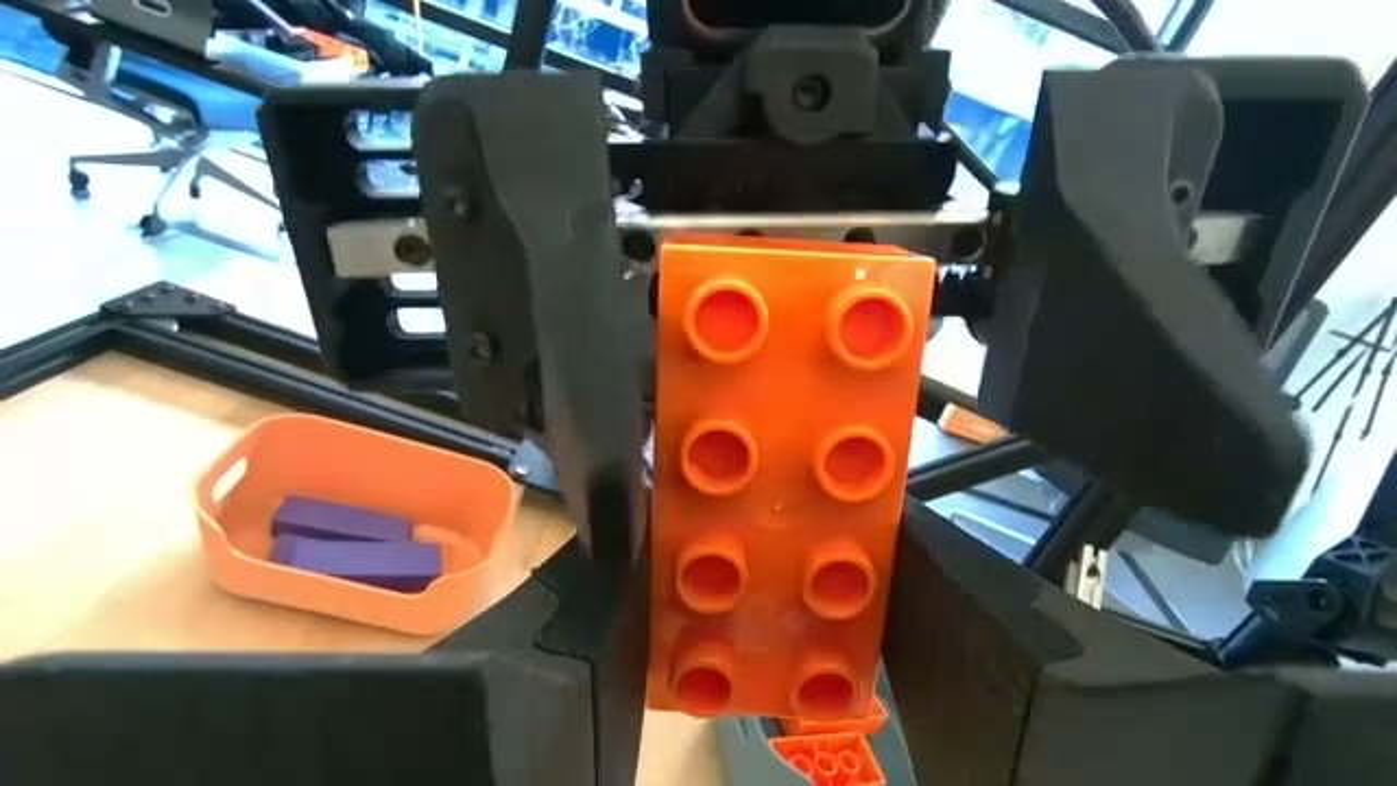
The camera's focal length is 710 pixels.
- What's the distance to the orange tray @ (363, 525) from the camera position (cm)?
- 43.2 cm.
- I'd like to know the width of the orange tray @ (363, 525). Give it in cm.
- 11.3 cm.
